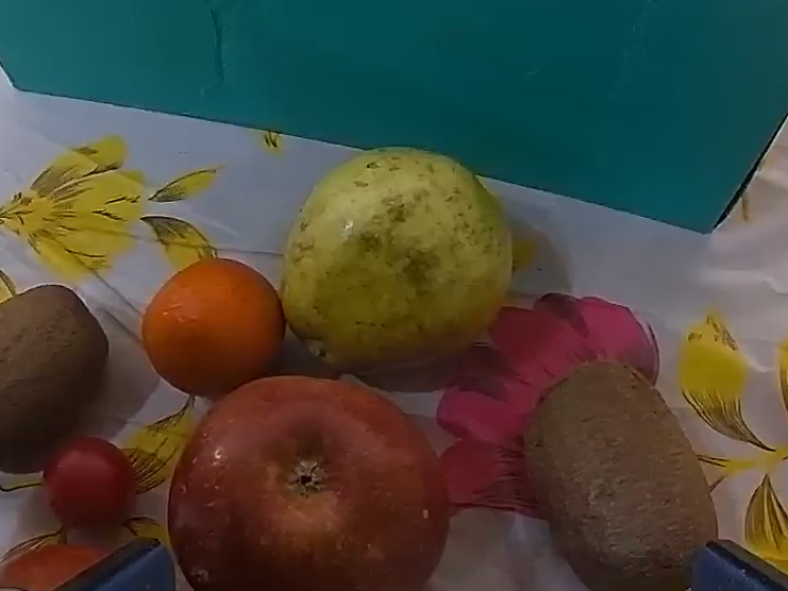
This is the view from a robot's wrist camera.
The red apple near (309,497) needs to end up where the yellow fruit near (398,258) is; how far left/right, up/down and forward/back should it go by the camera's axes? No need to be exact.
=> right: 2 centimeters; up: 6 centimeters; forward: 3 centimeters
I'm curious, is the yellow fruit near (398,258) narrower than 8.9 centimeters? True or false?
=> true
